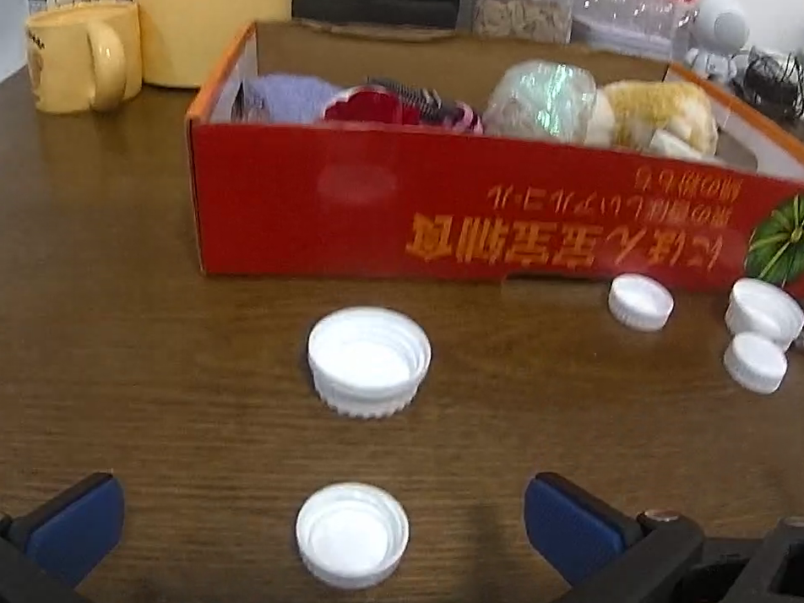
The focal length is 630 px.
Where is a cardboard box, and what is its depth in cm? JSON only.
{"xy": [285, 198], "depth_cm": 24.6}
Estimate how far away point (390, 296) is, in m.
0.26
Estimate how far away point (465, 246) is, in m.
0.26
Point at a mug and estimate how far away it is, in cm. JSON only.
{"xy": [83, 50], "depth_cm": 42.0}
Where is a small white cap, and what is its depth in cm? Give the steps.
Pixel: (350, 526)
Edge pixels: (296, 535), (408, 535)
Apparent size = 408 - 296 = 112 px
Real size: about 3.0 cm
Distance = focal length * real size / apparent size = 630 * 3.0 / 112 = 16.9 cm
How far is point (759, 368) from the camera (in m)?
0.22
